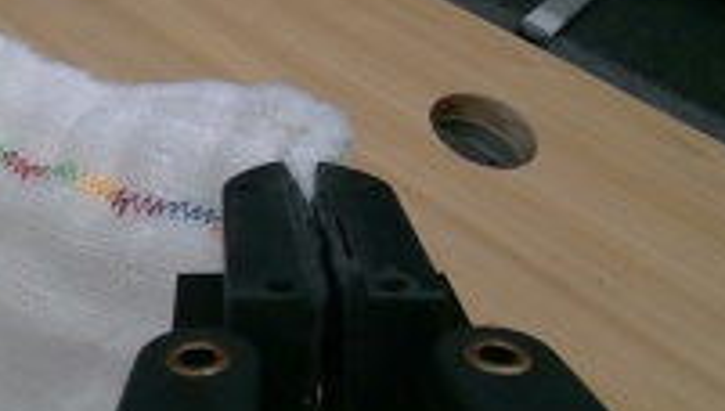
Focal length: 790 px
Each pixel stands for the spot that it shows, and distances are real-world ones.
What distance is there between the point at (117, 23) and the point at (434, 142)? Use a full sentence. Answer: Measured in 3D, the distance from the point at (117, 23) to the point at (434, 142) is 15.5cm.
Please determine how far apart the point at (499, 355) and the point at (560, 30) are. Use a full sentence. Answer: The vector from the point at (499, 355) to the point at (560, 30) has a length of 176.1cm.
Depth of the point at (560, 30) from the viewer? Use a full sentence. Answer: From the viewpoint of this photo, the point at (560, 30) is 174.3cm away.
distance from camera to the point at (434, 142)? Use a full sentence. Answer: The picture puts the point at (434, 142) at a depth of 35.2cm.
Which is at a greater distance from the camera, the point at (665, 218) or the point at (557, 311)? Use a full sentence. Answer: Of the point at (665, 218) and the point at (557, 311), the camera is farther from the point at (665, 218).
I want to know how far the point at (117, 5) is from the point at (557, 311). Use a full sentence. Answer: The distance separating the point at (117, 5) and the point at (557, 311) is roughly 23.5cm.
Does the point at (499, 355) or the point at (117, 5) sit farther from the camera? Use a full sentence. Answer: Comparing how far the point at (499, 355) and the point at (117, 5) are from the camera, the farther is the point at (117, 5).
